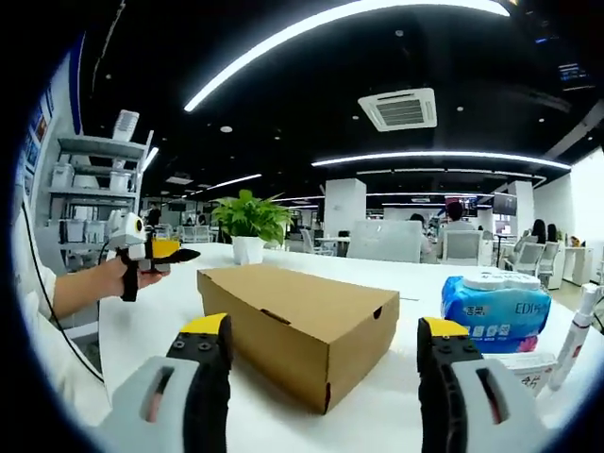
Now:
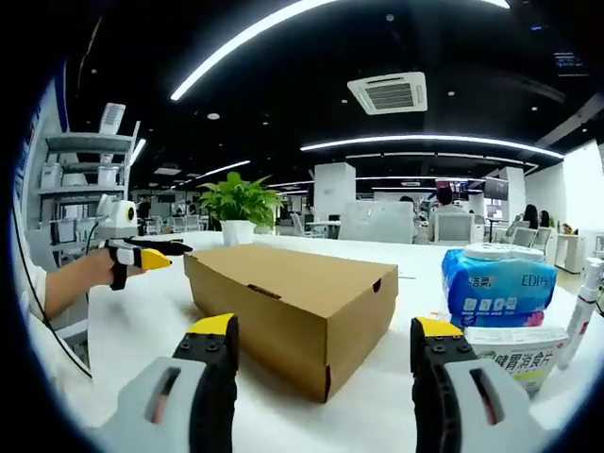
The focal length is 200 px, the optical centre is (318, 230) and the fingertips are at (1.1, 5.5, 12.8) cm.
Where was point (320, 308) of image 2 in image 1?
[324, 333]
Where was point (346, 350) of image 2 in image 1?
[346, 369]
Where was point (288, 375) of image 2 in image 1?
[291, 388]
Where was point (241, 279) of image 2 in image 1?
[253, 303]
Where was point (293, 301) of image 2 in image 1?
[300, 327]
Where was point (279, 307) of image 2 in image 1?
[287, 330]
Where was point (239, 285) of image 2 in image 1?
[251, 308]
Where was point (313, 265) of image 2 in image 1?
[320, 290]
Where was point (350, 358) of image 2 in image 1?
[350, 375]
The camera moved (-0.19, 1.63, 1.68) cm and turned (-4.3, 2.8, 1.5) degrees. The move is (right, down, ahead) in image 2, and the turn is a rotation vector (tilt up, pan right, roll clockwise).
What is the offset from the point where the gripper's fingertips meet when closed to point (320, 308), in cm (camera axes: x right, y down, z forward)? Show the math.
In image 1: (324, 333)
Lens distortion: small
With the camera's turn undone = (324, 333) rotated by (4.3, -2.8, -1.5) degrees = (317, 315)
Parallax in y = 315 - 308 = 7 px, too small to triangulate
Depth ≈ 12.3 cm
Right of the camera ≈ 0.2 cm
Down from the camera ≈ 5.1 cm
Offset = (right, down, depth) - fingertips = (0.2, 5.1, 12.3) - (1.1, 5.5, 12.8) = (-0.9, -0.4, -0.5) cm
Between the fingers? yes
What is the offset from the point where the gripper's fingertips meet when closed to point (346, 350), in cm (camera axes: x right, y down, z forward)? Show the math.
In image 1: (346, 369)
Lens distortion: too large to triangulate
Depth ≈ 13.7 cm
Right of the camera ≈ 2.3 cm
Down from the camera ≈ 9.6 cm
Offset = (right, down, depth) - fingertips = (2.3, 9.6, 13.7) - (1.1, 5.5, 12.8) = (1.2, 4.1, 0.9) cm
Between the fingers? no
